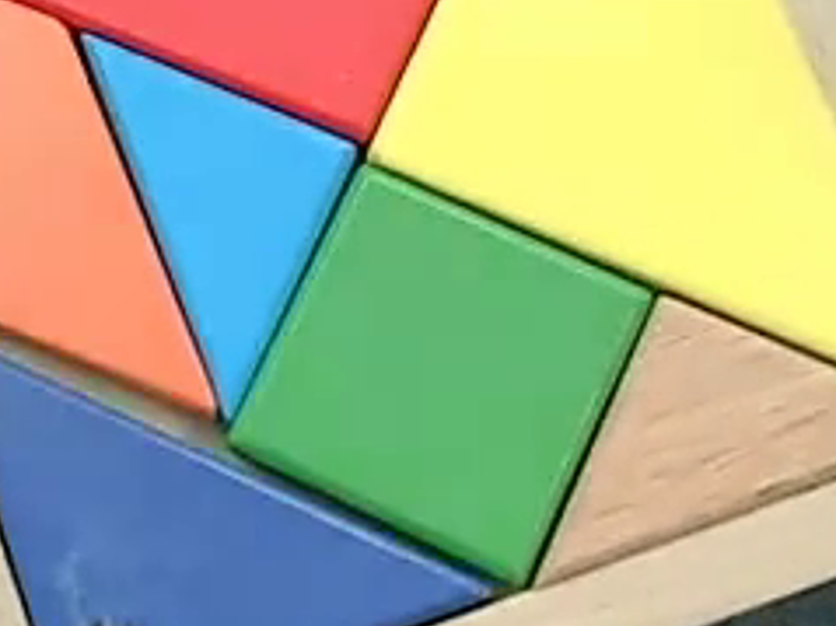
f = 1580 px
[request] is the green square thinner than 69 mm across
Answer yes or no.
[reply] yes
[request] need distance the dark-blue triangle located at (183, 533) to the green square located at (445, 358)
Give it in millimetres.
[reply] 34 mm
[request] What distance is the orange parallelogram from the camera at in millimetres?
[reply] 180 mm
